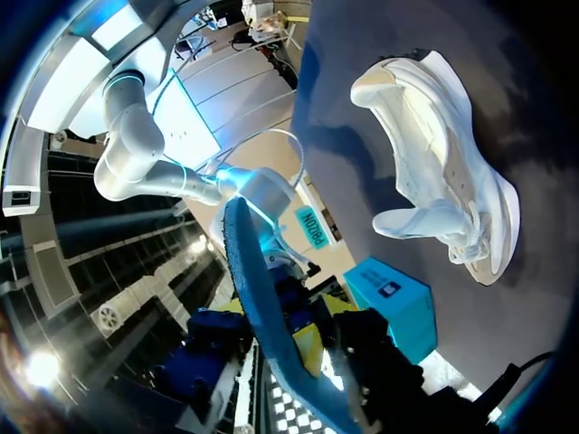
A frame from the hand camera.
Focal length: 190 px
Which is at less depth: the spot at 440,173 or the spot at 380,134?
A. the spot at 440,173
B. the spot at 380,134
A
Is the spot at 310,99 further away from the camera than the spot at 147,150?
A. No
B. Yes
B
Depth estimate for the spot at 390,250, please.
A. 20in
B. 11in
A
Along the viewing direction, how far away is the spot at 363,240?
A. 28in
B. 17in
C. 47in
A
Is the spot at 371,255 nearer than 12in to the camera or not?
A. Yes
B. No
B
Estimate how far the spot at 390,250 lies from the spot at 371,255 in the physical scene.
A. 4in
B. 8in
B
